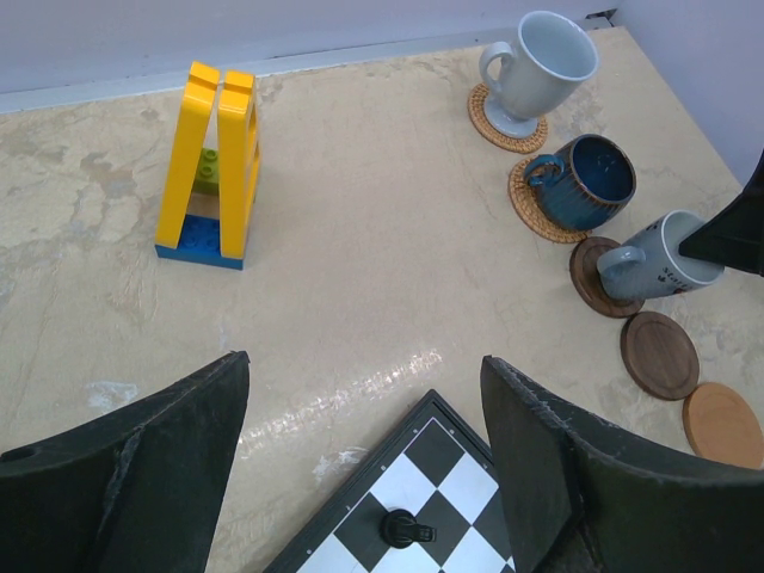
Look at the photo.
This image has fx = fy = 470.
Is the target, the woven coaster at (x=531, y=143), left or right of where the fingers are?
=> Right
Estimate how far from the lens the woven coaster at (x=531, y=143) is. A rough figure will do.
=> 516 millimetres
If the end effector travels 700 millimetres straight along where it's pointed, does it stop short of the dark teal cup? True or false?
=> False
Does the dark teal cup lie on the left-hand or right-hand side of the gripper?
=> Right
